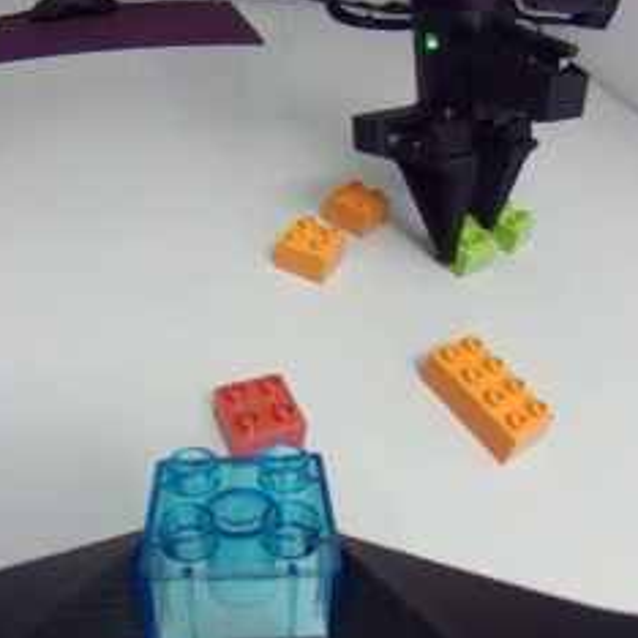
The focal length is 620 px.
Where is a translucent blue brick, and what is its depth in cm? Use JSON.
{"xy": [241, 552], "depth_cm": 9.3}
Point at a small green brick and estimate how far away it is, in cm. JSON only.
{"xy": [513, 224], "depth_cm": 38.9}
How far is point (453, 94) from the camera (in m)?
0.30
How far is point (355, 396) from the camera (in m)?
0.30
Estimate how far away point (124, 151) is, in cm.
45.7
